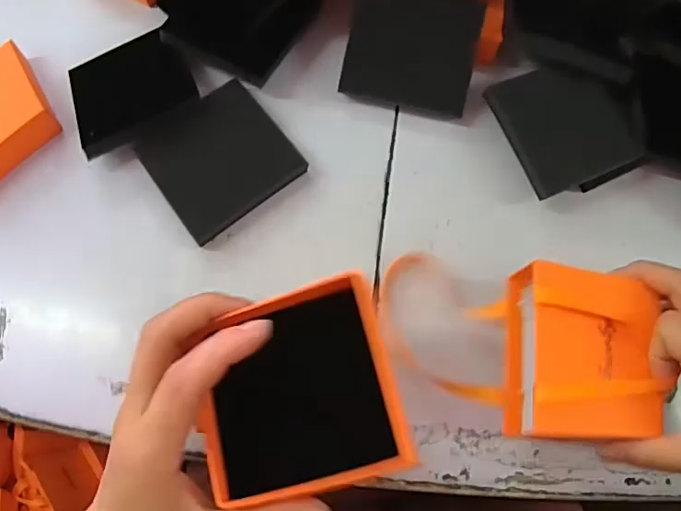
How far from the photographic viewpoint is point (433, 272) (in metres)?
0.338

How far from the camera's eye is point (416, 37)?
354 mm

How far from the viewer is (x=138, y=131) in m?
0.348

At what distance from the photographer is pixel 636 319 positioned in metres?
0.285

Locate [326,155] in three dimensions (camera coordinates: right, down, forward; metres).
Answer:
(-0.010, -0.065, 0.365)

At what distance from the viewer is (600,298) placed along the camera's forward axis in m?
0.287

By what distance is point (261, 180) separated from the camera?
1.128 feet

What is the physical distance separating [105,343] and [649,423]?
0.326 metres

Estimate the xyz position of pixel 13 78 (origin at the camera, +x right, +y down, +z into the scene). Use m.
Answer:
(-0.233, -0.131, 0.341)

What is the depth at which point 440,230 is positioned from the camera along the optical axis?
35.5cm

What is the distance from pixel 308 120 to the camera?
37.1 cm

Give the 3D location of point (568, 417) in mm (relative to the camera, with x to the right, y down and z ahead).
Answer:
(118, 83, 269)

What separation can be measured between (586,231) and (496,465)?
0.167 meters

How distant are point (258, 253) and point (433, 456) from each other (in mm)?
164

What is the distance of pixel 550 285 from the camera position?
286 millimetres

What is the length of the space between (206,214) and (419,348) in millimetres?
152
